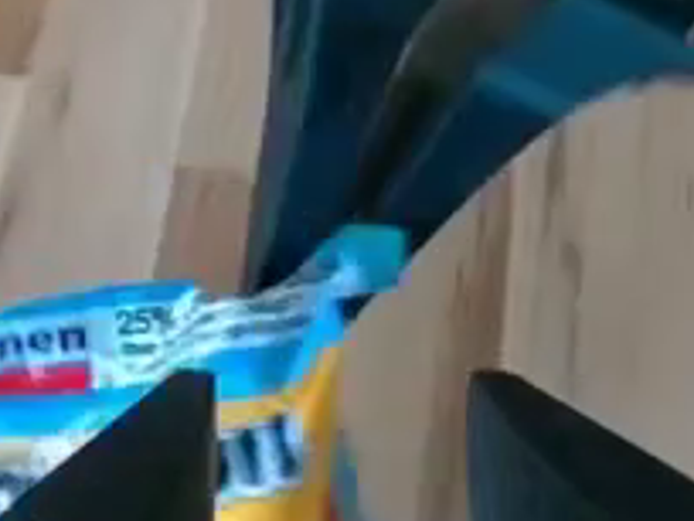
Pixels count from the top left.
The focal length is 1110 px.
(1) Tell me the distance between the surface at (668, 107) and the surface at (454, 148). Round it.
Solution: 0.15 meters
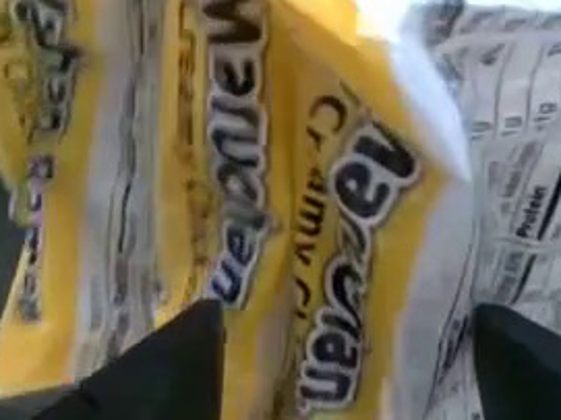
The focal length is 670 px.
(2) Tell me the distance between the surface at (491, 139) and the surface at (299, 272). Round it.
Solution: 0.04 meters
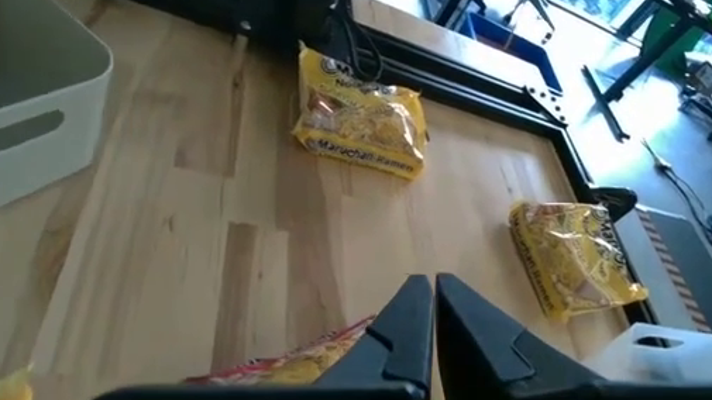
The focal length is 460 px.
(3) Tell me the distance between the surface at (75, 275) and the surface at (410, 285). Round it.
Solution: 0.25 meters
